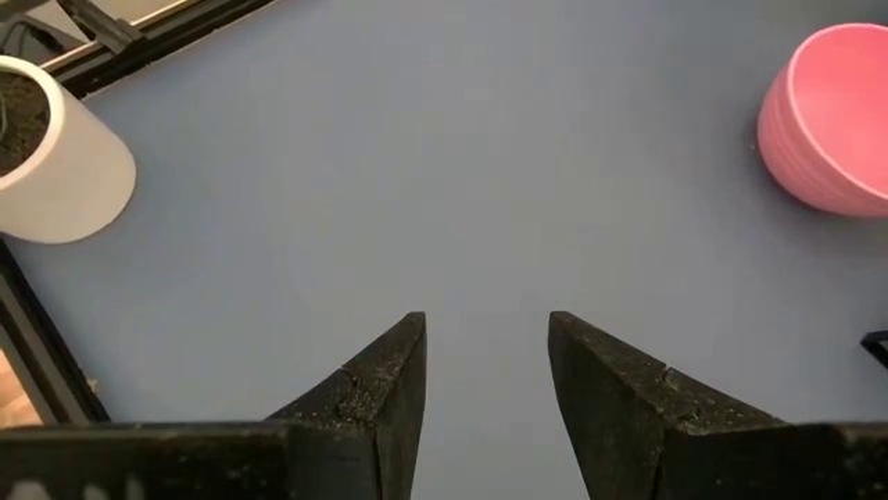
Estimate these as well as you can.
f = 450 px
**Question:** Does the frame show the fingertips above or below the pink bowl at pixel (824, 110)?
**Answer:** below

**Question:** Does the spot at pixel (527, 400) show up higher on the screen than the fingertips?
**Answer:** no

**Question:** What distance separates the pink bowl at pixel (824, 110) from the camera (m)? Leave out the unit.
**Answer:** 0.379

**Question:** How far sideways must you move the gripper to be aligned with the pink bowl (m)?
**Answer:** right: 0.310

